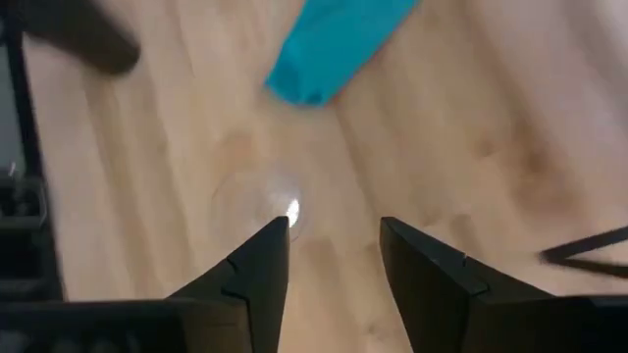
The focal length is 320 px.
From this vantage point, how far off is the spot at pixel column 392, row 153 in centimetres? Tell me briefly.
That's 31.4 centimetres.

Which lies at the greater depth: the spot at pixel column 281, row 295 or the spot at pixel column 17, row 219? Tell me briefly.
The more distant is the spot at pixel column 17, row 219.

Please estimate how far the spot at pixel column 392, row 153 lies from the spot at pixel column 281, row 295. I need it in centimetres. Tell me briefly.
My estimate is 24.9 centimetres.

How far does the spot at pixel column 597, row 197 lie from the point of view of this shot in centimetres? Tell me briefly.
Approximately 28.9 centimetres.

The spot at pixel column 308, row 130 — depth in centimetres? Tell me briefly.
The camera is 32.5 centimetres from the spot at pixel column 308, row 130.

